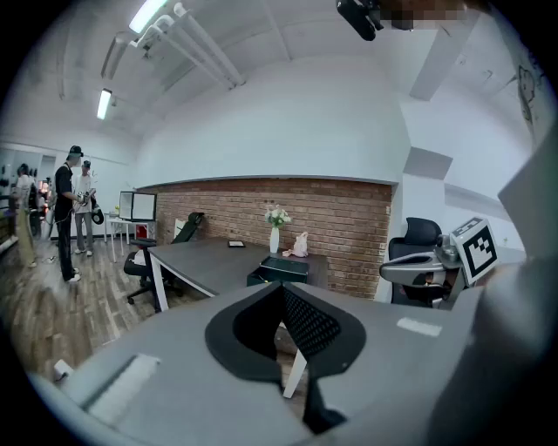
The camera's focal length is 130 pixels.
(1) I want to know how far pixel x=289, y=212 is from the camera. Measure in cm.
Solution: about 119.4 cm
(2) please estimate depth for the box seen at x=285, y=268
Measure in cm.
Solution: about 62.5 cm
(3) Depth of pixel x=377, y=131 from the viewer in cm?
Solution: about 80.1 cm
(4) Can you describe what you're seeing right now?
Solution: Through a fisheye view past a black gripper, I see an office-like room with a dark table holding a vase of flowers and a pink figure, chairs, a part-brick wall, and people standing off to the left.
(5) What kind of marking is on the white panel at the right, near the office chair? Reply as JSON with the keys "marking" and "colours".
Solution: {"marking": "square fiducial-style marker", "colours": ["black", "white"]}
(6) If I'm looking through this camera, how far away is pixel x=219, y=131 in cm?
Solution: about 129.6 cm
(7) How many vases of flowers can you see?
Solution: Just one
